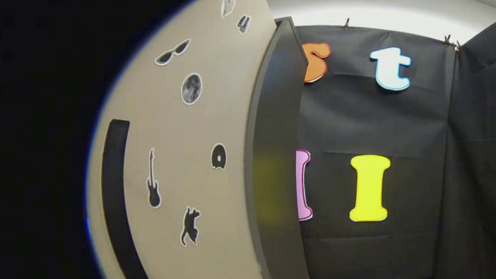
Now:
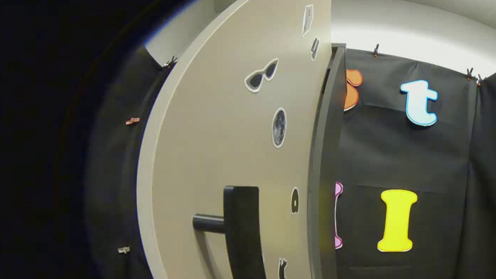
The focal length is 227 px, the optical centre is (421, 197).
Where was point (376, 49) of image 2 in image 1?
[347, 22]
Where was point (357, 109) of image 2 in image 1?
[324, 79]
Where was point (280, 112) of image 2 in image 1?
[194, 76]
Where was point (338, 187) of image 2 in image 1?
[304, 155]
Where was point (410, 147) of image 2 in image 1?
[383, 113]
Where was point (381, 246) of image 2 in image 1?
[353, 216]
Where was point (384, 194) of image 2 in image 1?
[354, 160]
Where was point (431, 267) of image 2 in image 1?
[410, 238]
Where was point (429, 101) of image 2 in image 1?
[401, 66]
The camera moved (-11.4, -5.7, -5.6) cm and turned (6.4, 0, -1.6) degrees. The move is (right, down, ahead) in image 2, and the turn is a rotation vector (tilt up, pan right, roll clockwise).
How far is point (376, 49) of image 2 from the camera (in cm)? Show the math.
Same point in image 1: (347, 22)
Lens distortion: too large to triangulate
Depth ≈ 93.0 cm
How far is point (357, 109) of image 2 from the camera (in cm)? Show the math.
Same point in image 1: (324, 79)
Lens distortion: too large to triangulate
Depth ≈ 90.2 cm
